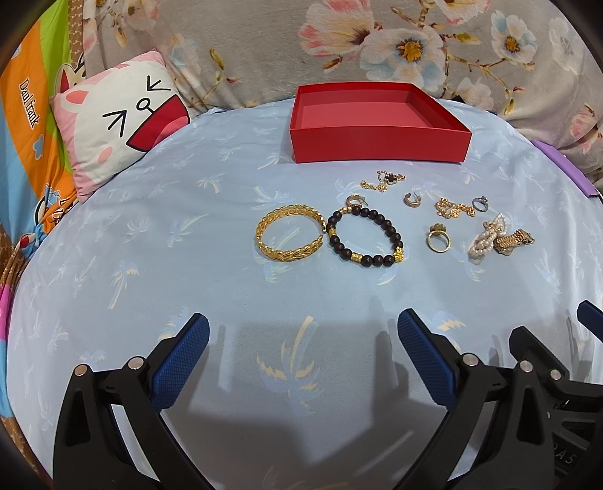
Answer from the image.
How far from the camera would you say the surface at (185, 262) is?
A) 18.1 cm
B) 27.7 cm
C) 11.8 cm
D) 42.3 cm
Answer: A)
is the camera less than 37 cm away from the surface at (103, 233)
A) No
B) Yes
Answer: B)
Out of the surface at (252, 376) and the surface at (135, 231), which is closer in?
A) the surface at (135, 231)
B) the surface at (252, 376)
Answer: B)
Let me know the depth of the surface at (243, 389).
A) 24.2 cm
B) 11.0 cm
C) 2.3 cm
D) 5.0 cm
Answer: B)
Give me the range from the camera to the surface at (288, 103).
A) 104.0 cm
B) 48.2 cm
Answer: B)
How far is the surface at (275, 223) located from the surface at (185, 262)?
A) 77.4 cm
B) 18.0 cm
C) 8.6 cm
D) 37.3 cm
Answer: C)
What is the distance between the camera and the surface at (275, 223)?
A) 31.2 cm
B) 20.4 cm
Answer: B)
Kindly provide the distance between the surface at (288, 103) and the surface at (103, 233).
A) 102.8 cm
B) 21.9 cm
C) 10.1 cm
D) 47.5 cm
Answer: D)
